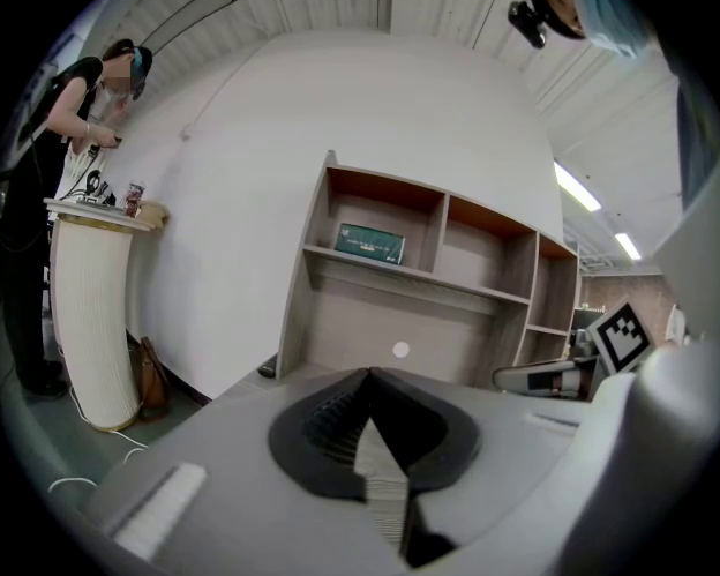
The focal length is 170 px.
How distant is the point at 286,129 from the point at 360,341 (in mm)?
830

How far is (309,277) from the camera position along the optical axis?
0.471 meters

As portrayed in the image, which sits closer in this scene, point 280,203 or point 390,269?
point 390,269

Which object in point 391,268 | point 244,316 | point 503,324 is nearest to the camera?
point 391,268

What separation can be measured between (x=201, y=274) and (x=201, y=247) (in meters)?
0.105

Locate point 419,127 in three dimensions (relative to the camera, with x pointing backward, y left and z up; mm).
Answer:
(-488, -221, 600)

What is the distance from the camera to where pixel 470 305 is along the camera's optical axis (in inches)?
19.18

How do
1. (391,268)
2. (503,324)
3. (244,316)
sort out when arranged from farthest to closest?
(244,316), (503,324), (391,268)

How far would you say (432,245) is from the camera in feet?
1.334

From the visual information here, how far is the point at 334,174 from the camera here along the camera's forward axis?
403 mm

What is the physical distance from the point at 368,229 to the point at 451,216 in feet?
0.894

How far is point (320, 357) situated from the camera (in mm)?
516

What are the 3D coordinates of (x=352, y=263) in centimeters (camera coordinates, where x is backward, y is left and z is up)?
(-47.2, 2.1, 6.7)

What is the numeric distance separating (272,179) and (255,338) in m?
0.552

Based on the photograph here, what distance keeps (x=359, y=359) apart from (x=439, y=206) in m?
0.492

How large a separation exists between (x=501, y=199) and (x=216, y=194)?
3.576ft

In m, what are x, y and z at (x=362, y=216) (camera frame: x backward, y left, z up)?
(-0.504, -0.009, 0.218)

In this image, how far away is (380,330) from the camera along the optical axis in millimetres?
507

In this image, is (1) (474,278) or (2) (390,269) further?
(1) (474,278)

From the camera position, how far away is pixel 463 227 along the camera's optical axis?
48.9 centimetres

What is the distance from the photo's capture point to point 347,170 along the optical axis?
1.217 feet

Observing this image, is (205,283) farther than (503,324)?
Yes

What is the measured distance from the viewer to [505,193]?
48.2 centimetres
